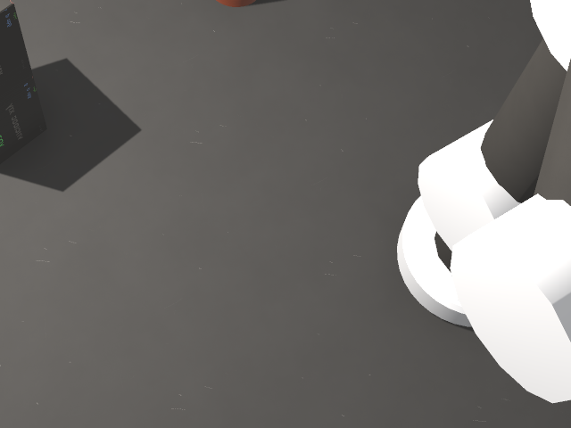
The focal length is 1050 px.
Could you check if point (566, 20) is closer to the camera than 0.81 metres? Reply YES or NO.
YES
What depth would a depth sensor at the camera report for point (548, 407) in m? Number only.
0.893
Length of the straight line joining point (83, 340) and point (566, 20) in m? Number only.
0.503
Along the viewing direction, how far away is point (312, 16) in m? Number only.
1.048
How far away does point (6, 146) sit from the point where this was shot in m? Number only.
0.939
